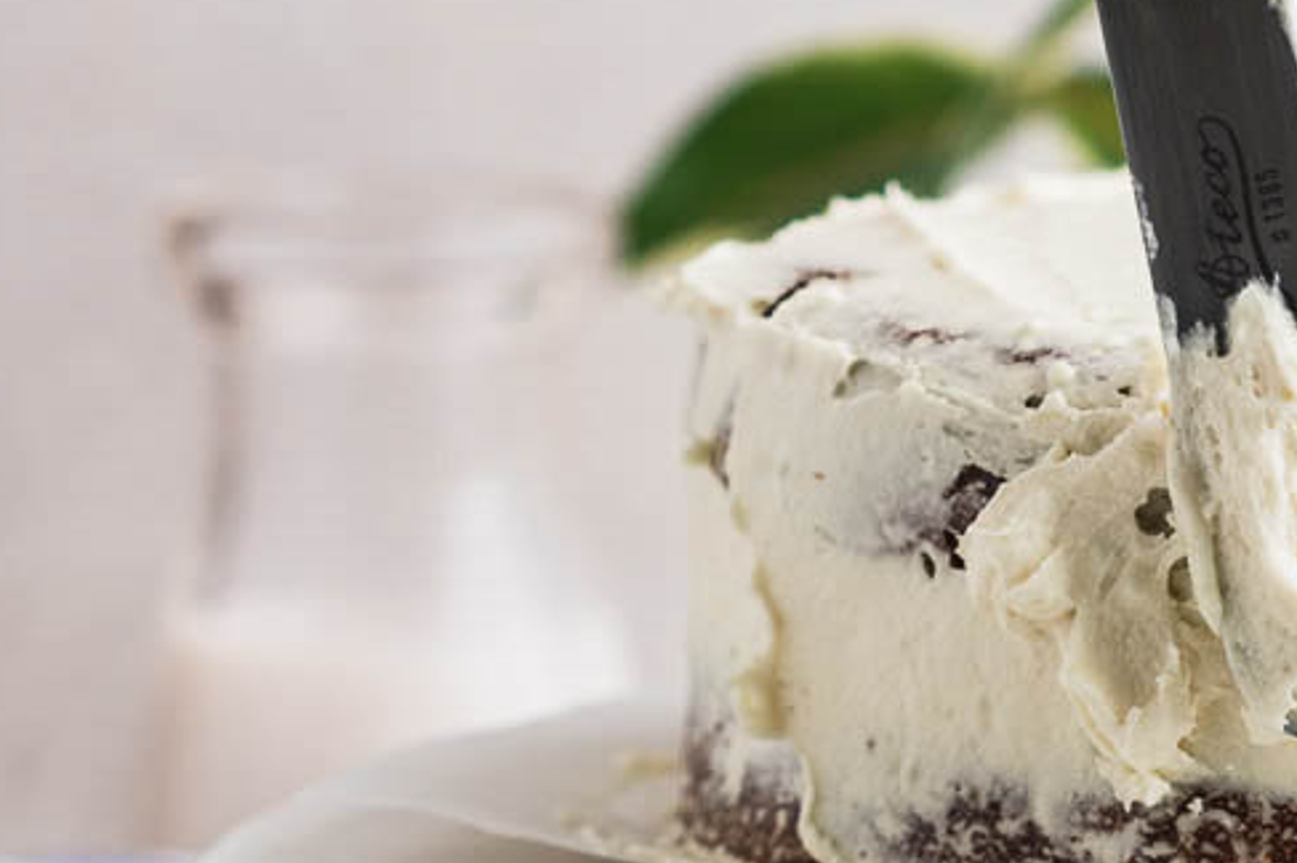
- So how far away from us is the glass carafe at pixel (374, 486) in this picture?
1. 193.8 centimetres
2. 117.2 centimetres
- 2
